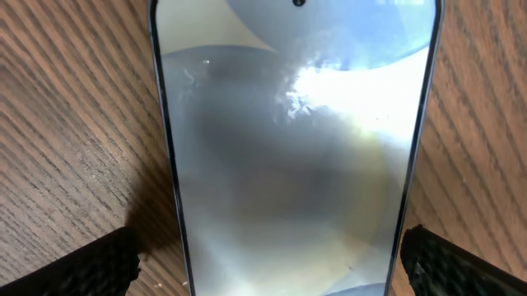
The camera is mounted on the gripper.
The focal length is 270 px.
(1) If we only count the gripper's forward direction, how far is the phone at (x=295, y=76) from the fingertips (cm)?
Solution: 1.0
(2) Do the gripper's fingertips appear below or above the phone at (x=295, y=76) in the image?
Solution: Below.
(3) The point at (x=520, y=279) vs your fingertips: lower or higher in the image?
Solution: Lower.
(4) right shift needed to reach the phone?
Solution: Yes.
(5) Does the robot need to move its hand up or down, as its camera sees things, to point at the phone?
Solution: up
